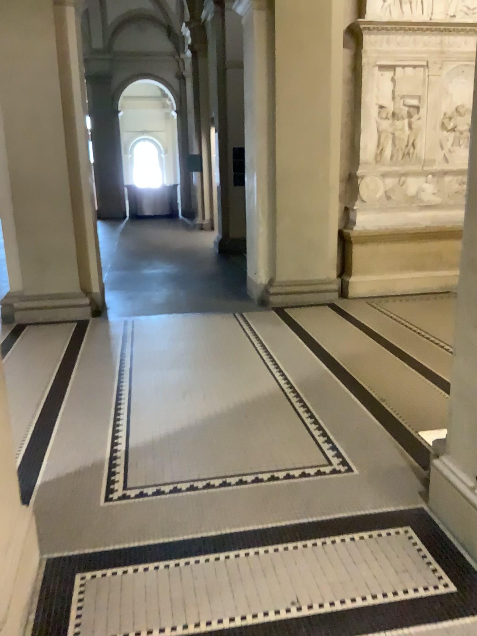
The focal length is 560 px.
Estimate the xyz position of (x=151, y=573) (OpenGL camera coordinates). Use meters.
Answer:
(-0.33, -0.97, -2.14)

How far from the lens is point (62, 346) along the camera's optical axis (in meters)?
4.97

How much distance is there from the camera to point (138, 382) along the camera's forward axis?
402 centimetres

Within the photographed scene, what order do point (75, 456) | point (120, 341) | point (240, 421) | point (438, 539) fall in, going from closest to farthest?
point (438, 539)
point (75, 456)
point (240, 421)
point (120, 341)

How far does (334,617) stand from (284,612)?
17 centimetres

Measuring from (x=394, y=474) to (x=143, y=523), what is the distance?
1230mm

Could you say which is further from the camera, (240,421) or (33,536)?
(240,421)

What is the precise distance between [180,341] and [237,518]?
101 inches

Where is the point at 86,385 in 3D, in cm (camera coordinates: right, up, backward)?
(-108, -48, -400)

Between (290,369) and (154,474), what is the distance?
5.39 ft

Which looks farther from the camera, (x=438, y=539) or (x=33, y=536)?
(x=438, y=539)

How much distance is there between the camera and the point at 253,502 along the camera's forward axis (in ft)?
8.44

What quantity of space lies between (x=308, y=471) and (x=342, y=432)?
0.48 m

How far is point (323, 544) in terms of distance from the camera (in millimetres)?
2275

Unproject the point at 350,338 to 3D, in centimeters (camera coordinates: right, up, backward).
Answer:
(97, -18, -488)

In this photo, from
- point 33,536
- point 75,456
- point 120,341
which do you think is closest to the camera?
point 33,536

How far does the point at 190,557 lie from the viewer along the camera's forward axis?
7.29ft

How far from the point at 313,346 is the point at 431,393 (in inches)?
47.4

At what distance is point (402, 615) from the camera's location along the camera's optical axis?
6.28ft

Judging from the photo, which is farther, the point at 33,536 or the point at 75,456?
the point at 75,456

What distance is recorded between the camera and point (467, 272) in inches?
81.5

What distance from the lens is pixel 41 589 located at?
6.76 feet

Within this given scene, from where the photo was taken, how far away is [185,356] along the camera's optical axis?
178 inches
